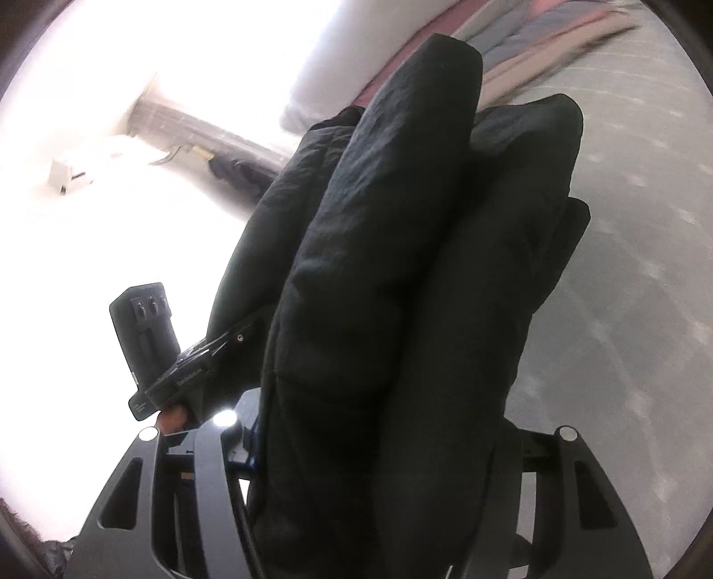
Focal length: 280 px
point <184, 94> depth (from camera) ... 58in.
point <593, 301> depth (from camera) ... 6in.
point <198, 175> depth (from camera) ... 74in.
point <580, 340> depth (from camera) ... 6in.
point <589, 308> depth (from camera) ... 6in.
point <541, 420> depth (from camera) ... 6in.
